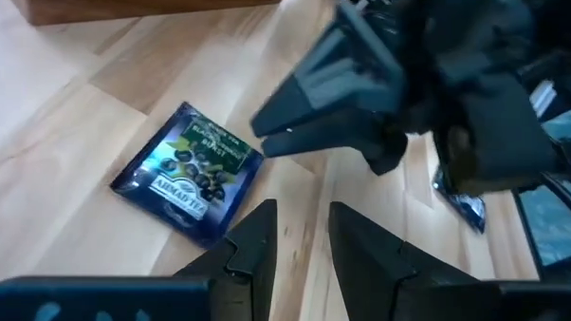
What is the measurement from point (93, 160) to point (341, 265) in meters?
0.138

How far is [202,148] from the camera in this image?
192 millimetres

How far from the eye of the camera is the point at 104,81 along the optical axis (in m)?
0.183

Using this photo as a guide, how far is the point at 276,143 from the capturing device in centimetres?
19.5

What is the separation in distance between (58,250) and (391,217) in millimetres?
236

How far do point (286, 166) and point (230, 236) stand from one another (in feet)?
0.514

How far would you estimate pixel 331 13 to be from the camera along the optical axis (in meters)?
0.406

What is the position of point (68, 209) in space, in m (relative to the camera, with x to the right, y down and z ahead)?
(-0.102, 0.023, 0.141)

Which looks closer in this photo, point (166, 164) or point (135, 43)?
point (166, 164)

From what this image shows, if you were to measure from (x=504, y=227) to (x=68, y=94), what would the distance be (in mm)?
458

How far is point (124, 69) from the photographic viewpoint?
194 mm

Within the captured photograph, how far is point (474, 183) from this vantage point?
0.160 meters

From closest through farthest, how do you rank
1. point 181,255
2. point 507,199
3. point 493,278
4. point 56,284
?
1. point 56,284
2. point 181,255
3. point 493,278
4. point 507,199

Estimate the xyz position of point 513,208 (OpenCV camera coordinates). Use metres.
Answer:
(0.313, 0.066, 0.422)

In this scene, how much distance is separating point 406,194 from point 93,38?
28.4 centimetres

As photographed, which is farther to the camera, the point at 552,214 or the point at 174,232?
the point at 552,214

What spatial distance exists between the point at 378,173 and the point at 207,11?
20.1cm

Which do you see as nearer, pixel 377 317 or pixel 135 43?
pixel 377 317

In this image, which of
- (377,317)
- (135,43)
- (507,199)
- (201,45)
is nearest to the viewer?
(377,317)

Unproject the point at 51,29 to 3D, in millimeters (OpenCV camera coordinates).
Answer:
(-140, -78, 180)

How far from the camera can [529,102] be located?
15.3cm

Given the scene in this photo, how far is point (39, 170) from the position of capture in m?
0.143

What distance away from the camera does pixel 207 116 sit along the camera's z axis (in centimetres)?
21.3
